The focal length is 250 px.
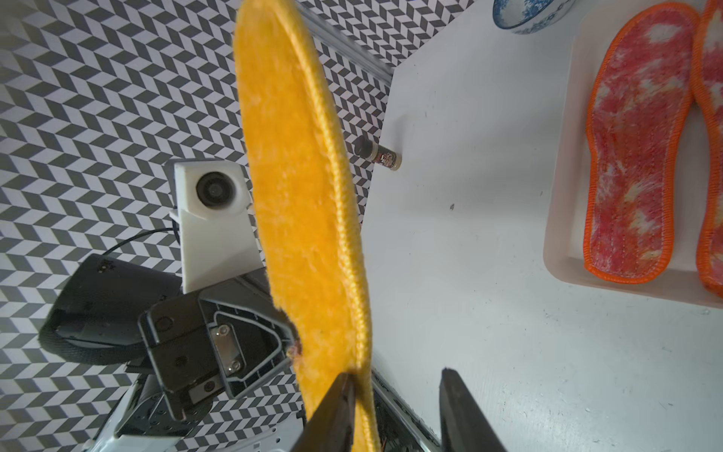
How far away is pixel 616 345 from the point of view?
0.737 ft

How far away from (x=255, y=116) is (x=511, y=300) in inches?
12.57

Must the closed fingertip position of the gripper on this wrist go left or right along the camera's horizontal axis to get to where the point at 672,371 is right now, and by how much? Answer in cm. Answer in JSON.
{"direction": "right", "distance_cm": 22.6}

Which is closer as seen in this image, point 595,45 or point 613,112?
point 613,112

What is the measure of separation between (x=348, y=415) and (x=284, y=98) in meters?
0.09

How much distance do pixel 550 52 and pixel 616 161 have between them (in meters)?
0.18

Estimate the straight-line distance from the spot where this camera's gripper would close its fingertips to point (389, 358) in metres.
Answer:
0.41

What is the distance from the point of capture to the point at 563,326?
10.30 inches

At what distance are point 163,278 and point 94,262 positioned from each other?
0.130 feet

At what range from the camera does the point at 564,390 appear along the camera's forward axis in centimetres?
25.0

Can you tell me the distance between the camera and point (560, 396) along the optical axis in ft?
0.83

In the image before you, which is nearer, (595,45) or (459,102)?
(595,45)

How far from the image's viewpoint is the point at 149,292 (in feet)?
0.62

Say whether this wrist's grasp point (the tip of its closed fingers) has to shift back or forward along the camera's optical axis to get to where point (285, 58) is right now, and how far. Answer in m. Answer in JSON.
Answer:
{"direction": "back", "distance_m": 0.022}

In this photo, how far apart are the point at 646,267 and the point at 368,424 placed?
251 mm

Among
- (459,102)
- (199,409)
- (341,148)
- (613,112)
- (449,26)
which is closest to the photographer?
(341,148)

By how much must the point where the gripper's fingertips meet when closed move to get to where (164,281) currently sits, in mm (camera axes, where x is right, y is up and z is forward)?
(-172, 16, 106)

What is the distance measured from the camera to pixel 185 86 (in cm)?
49.3

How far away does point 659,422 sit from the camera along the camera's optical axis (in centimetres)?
19.4

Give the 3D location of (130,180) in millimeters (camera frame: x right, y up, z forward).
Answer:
(-459, 96, 465)

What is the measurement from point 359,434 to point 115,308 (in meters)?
0.20

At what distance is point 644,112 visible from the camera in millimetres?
229

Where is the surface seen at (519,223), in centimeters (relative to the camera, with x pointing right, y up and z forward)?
(17.7, 1.5, 31.9)

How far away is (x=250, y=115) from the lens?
100 millimetres

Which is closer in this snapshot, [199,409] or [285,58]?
[285,58]

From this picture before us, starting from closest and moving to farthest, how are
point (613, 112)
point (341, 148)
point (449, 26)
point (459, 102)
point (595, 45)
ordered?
point (341, 148), point (613, 112), point (595, 45), point (459, 102), point (449, 26)

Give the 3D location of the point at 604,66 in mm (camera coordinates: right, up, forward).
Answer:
(235, 166, 263)
